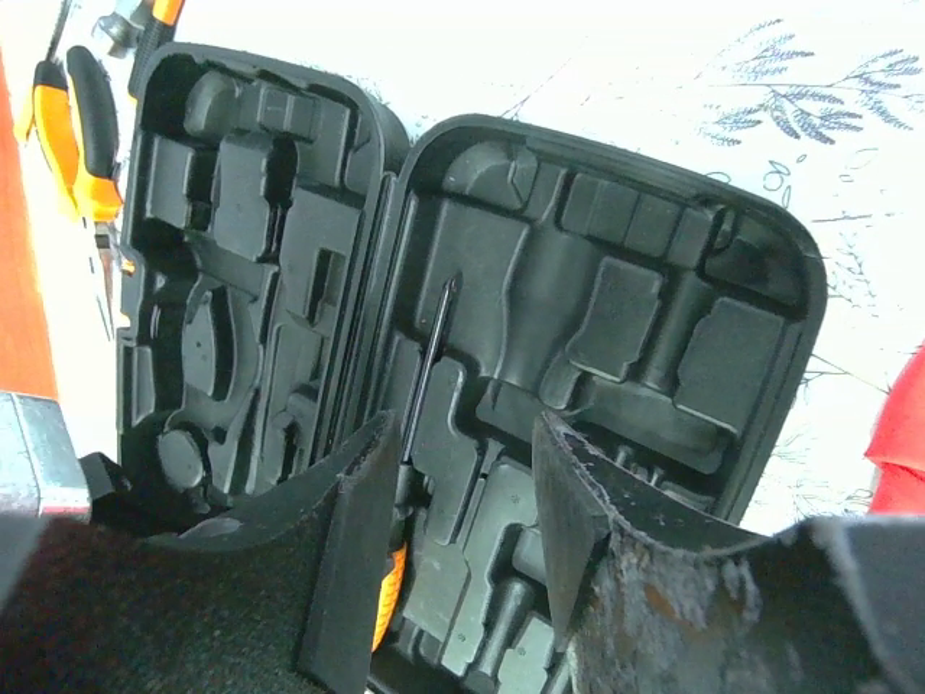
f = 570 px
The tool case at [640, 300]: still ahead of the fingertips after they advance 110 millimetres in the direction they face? nope
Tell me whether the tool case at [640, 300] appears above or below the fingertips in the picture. above
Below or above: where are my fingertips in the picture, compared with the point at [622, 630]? above
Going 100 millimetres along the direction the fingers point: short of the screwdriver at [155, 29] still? yep
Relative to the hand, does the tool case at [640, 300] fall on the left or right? right
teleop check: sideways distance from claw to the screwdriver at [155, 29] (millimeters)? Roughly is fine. 157 millimetres to the left
